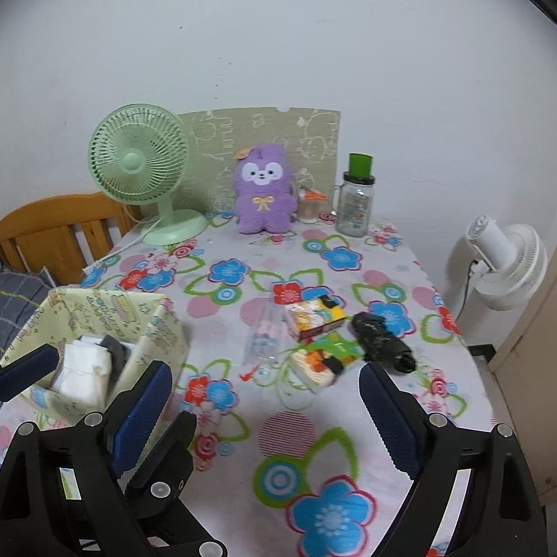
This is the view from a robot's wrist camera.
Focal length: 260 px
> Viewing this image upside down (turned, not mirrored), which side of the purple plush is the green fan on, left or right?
Right
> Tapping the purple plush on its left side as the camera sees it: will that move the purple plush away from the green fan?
Yes
